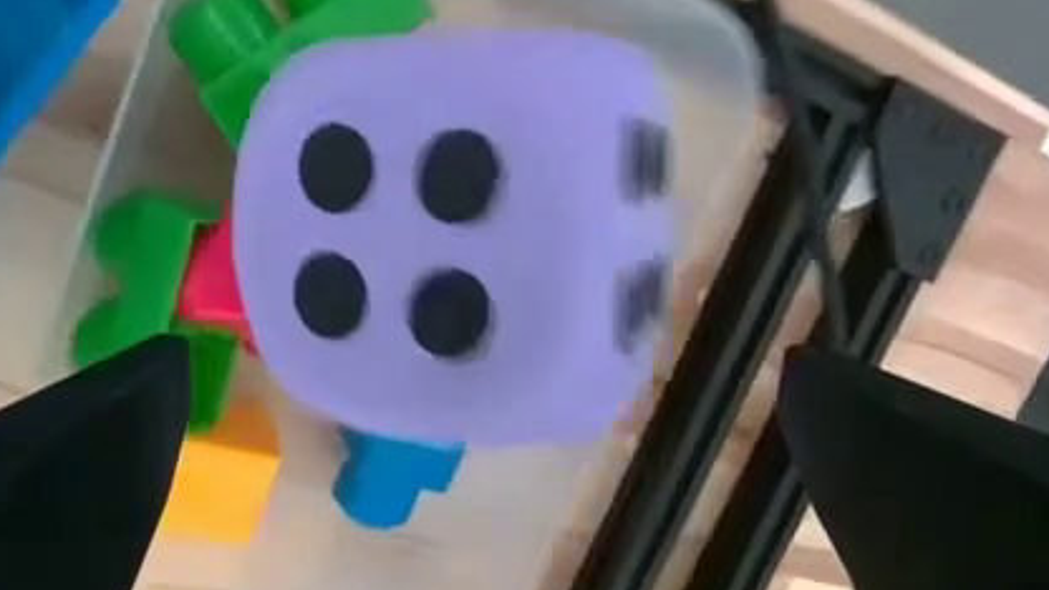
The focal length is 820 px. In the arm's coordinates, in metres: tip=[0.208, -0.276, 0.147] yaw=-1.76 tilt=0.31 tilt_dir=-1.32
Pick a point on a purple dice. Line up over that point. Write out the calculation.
Purple dice: at (450, 266)
Where the gripper would land: (397, 274)
Offset right in the image: about 0.009 m
Offset up in the image: about 0.003 m
Image right, in the arm's axes = (cos(yaw), sin(yaw)) = (cos(-1.76), sin(-1.76)) = (-0.188, -0.982)
Image up, in the arm's axes = (-sin(yaw), cos(yaw)) = (0.982, -0.188)
Move = offset right * image right + offset up * image up = 0.009 * (-0.188, -0.982) + 0.003 * (0.982, -0.188) = (0.001, -0.009) m
Goal = tip + move = (0.208, -0.276) + (0.001, -0.009) = (0.209, -0.285) m
Length of the move = sqrt(0.001^2 + (-0.009)^2) = 0.009 m
Lined up before moving (within 0.02 m)? 0.009 < 0.02, so yes
